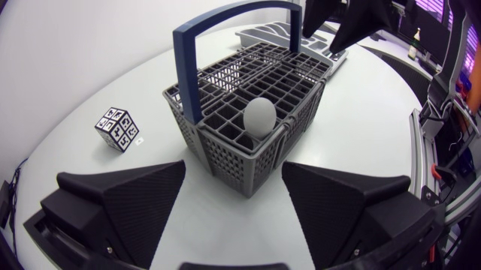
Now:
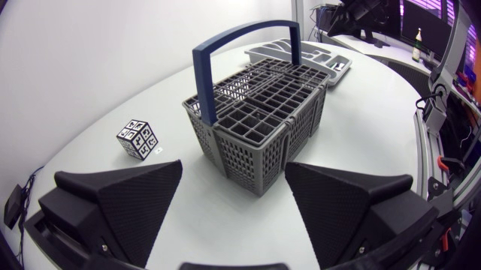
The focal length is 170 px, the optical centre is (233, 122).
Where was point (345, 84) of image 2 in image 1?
[341, 74]
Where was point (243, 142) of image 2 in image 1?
[234, 147]
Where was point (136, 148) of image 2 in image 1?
[115, 140]
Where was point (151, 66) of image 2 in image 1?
[135, 46]
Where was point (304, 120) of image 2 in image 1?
[301, 117]
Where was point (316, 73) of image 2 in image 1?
[316, 64]
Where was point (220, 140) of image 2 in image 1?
[205, 140]
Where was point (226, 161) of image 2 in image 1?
[212, 160]
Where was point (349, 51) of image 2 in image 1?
hidden
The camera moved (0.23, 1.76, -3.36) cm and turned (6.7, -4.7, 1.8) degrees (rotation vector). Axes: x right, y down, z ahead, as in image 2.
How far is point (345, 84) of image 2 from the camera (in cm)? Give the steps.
Match in image 1: (341, 74)
Lens distortion: too large to triangulate
Depth ≈ 45.7 cm
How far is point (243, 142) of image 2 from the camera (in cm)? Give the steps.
Match in image 1: (234, 147)
Lens distortion: small
With the camera's turn undone = (234, 147) rotated by (-6.7, 4.7, -1.8) degrees = (249, 168)
Disparity in y = 168 - 142 = 26 px
Pixels from centre = 168 - 122 = 46 px
Depth = (focal length · move down - pixels from centre · move ahead) / disparity = (170 · 1.76 - 46 · (-3.36)) / 26 = (299.2 - (-154.56)) / 26 = 453.76 / 26 = 17.5 cm
